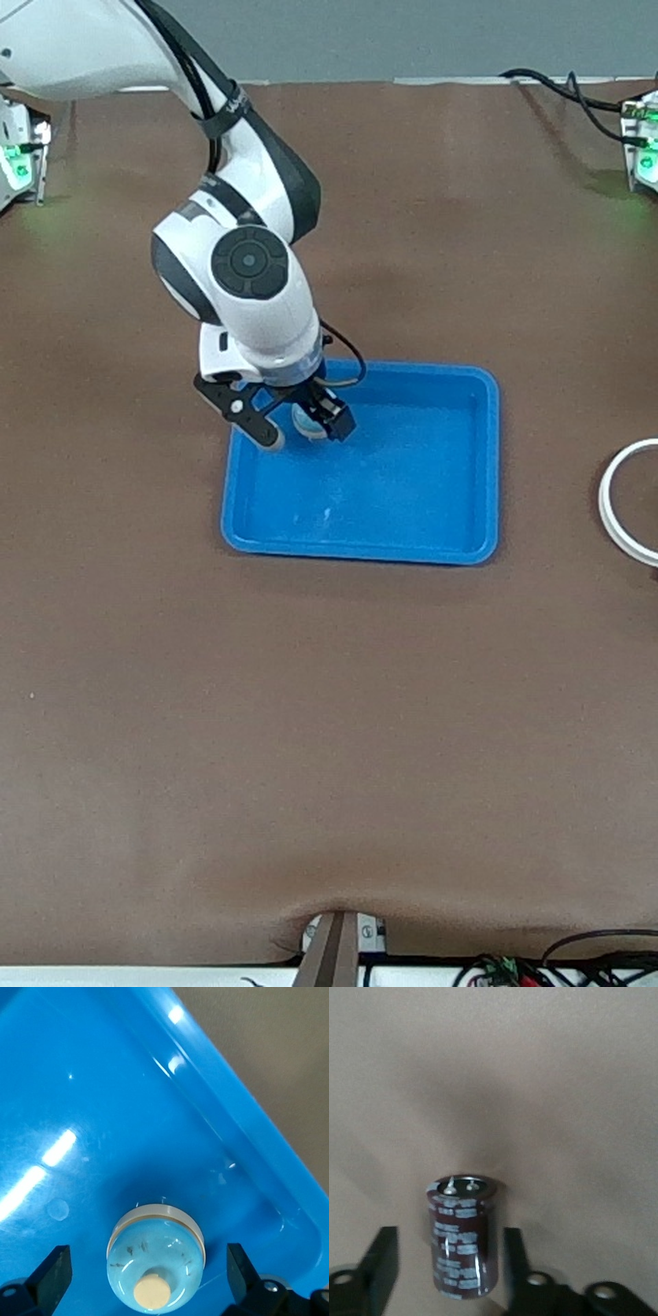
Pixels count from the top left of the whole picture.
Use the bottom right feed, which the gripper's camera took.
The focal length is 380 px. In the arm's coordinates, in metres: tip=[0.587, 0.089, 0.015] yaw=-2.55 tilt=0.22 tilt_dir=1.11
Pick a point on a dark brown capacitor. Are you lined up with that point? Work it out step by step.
Dark brown capacitor: at (465, 1237)
Going straight down, the gripper lands at: (449, 1260)
Error right in the picture: about 0.010 m
Error up in the picture: about 0.019 m
Picture right, in the arm's axes = (cos(yaw), sin(yaw)) = (cos(-2.55), sin(-2.55)) = (-0.830, -0.558)
Picture up, in the arm's axes = (-sin(yaw), cos(yaw)) = (0.558, -0.830)
Move = error right * picture right + error up * picture up = 0.010 * (-0.830, -0.558) + 0.019 * (0.558, -0.830) = (0.002, -0.021) m
Goal = tip + move = (0.587, 0.089) + (0.002, -0.021) = (0.589, 0.068) m
Length of the move = sqrt(0.002^2 + (-0.021)^2) = 0.021 m
Lined up (within 0.02 m)? 0.021 >= 0.02, so no
